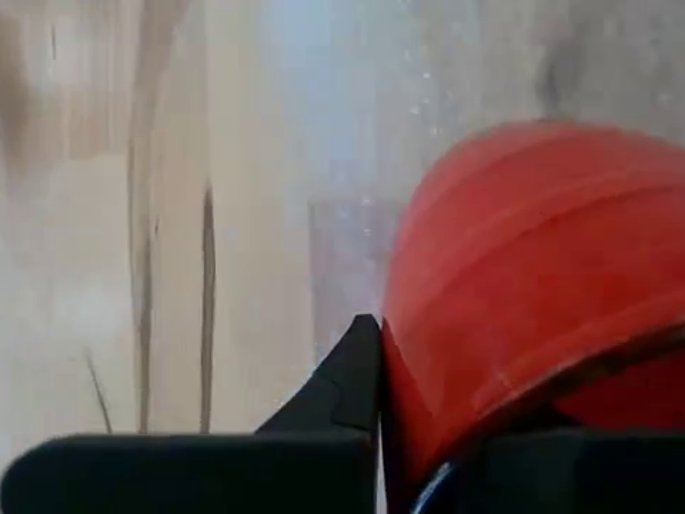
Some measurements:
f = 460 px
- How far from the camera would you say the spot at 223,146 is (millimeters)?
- 191 mm
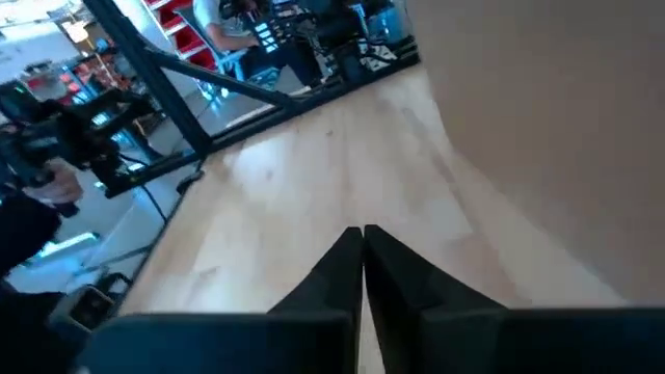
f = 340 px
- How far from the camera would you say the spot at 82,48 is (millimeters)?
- 3518 mm
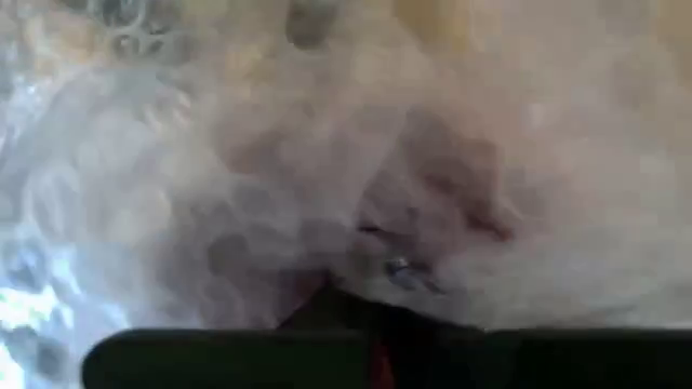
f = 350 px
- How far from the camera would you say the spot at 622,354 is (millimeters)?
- 35 mm
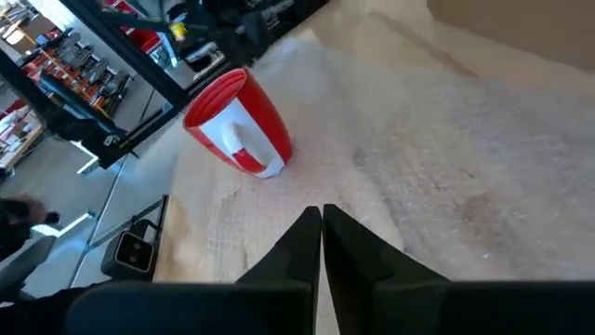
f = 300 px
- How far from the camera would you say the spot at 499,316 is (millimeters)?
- 35 mm
